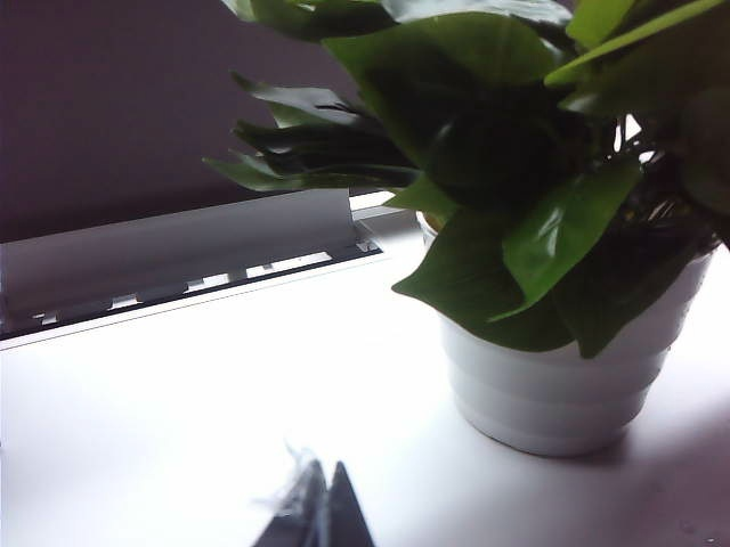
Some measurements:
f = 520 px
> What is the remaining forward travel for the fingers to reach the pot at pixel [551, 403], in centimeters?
14.9
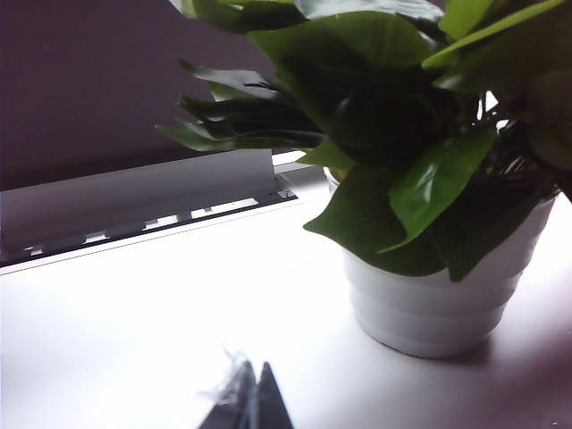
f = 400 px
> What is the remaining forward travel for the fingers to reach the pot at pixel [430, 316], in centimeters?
14.9
